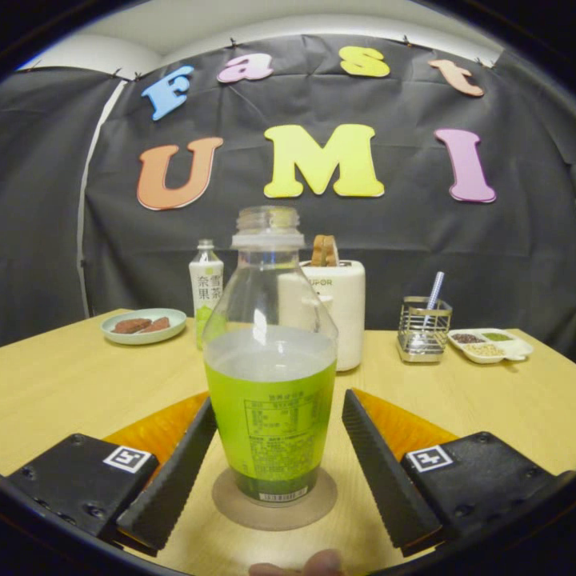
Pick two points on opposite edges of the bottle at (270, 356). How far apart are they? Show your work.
Actual span: about 6.0 cm
Edge pixels: (203, 356), (335, 356)
Span in pixels = 335 - 203 = 132 px
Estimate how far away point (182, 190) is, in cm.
68.7
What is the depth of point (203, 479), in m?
0.140
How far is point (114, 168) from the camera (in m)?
0.715
